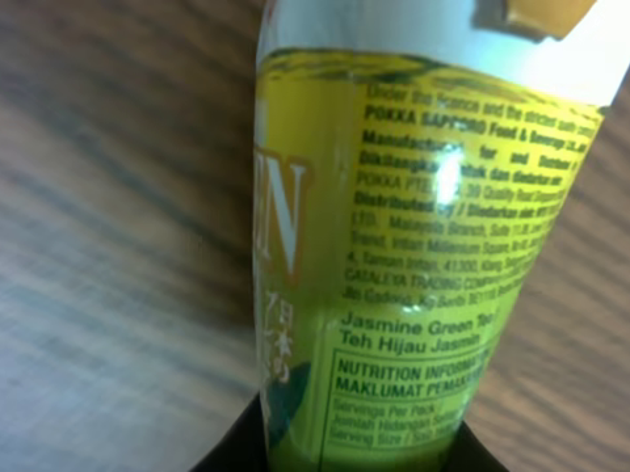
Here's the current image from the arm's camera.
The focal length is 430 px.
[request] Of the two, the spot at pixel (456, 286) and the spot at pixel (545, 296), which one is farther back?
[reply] spot at pixel (545, 296)
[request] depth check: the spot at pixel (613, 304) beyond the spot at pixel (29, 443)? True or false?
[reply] True
